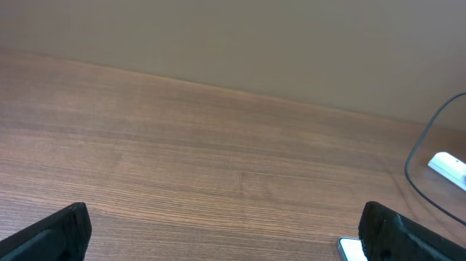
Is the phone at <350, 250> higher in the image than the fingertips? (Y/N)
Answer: N.
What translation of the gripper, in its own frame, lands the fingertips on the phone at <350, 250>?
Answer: The gripper should go 13.6 centimetres right, 18.9 centimetres down and 13.6 centimetres forward.
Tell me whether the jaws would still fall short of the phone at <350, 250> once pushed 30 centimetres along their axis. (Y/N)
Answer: N
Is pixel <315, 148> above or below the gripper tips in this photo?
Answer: Pixel <315, 148> appears above the gripper tips in the photo.
